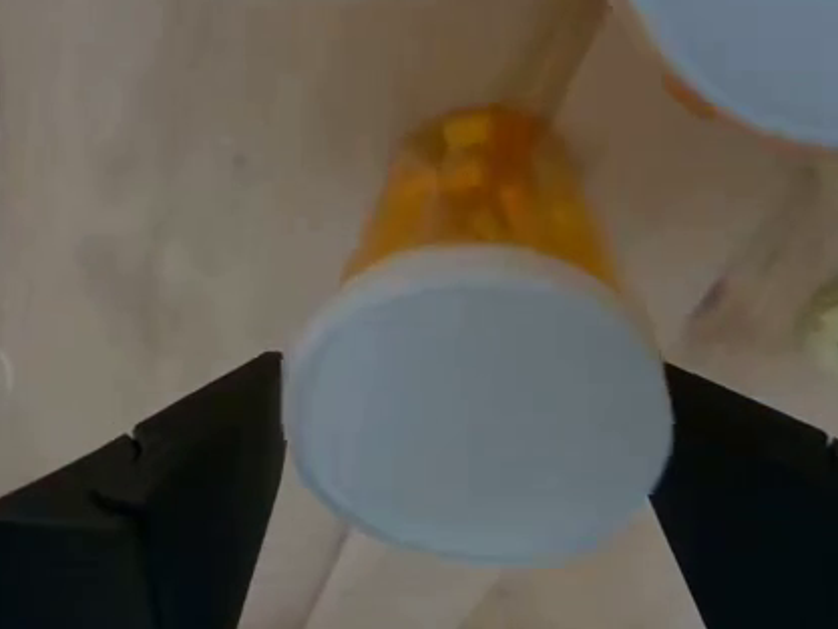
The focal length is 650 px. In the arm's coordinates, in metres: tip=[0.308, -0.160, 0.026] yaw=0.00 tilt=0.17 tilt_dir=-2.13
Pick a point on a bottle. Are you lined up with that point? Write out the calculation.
Bottle: pixel (469, 382)
Spot straight below the gripper: (469, 392)
Error right in the image ≈ 0.000 m
Error up in the image ≈ 0.021 m
Image right, in the arm's axes = (cos(yaw), sin(yaw)) = (cos(0.00), sin(0.00)) = (1.000, 0.000)
Image up, in the arm's axes = (-sin(yaw), cos(yaw)) = (0.000, 1.000)
Move = error right × image right + error up × image up = 0.000 × (1.000, 0.000) + 0.021 × (0.000, 1.000) = (0.000, 0.021) m
Target = tip + move = (0.308, -0.160) + (0.000, 0.021) = (0.308, -0.139) m
Length of the move = √(0.000² + 0.021²) = 0.021 m
Lined up (within 0.02 m)? 0.021 ≥ 0.02, so no
